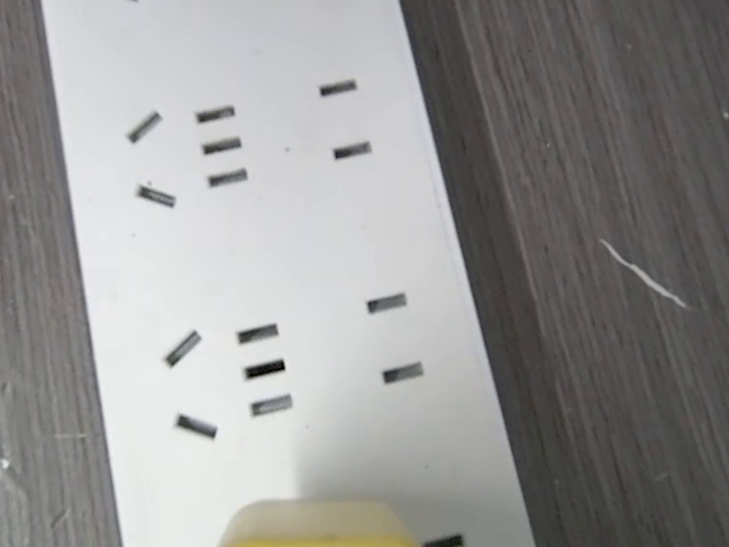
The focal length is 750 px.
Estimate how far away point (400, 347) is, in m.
0.14
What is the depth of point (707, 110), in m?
0.18
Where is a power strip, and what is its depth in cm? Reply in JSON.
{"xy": [291, 358], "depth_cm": 13.8}
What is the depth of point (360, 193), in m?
0.15
